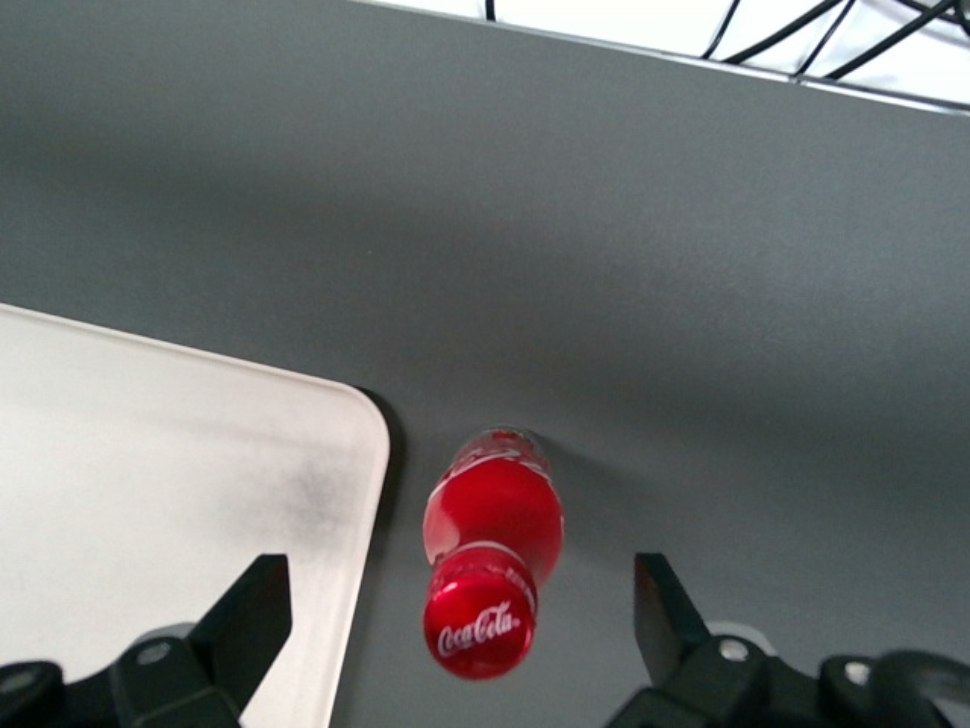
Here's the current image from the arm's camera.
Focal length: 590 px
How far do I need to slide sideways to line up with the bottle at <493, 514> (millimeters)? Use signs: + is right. +10
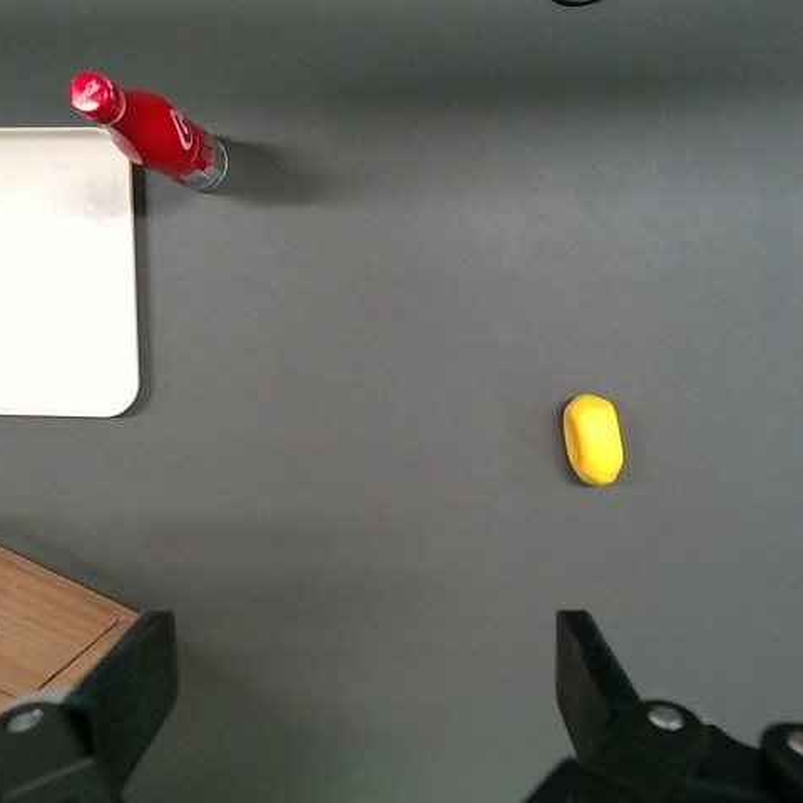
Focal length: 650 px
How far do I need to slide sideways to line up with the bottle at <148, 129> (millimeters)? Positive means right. -171
